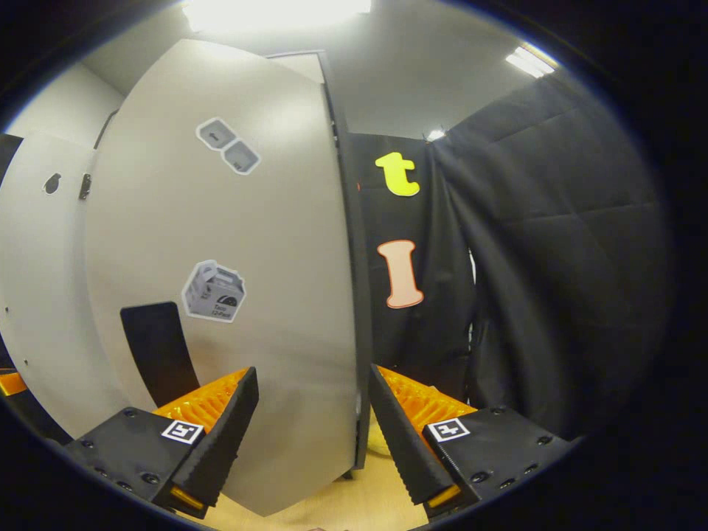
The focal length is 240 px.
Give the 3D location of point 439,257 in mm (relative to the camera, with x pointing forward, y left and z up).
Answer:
(988, -381, 43)

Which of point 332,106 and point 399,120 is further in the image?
point 399,120

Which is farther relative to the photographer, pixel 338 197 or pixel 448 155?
pixel 448 155

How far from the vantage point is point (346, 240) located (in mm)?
265

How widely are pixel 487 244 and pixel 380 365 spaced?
0.69 m

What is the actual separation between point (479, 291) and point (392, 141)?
929 mm

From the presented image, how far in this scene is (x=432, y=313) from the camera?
3.100ft

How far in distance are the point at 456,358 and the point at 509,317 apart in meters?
0.33

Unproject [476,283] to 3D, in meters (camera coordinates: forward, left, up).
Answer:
(0.919, -0.533, -0.083)

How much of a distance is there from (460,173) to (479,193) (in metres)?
0.17

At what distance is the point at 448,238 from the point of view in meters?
1.00

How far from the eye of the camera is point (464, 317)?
3.000ft

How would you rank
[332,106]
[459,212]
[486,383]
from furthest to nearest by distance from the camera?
[459,212] > [486,383] > [332,106]

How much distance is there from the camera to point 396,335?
0.91 meters

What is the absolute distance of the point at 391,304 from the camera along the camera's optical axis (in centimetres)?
91.5

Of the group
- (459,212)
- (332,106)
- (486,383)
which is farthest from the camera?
(459,212)

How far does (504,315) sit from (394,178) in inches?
31.90

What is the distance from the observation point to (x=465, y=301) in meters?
0.92

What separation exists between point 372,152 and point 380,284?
2.339 feet

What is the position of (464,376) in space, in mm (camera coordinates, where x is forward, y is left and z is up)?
(862, -518, -544)

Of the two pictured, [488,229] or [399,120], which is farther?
[399,120]

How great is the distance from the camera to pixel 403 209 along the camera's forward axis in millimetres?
1003

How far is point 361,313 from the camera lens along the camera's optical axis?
0.863 ft
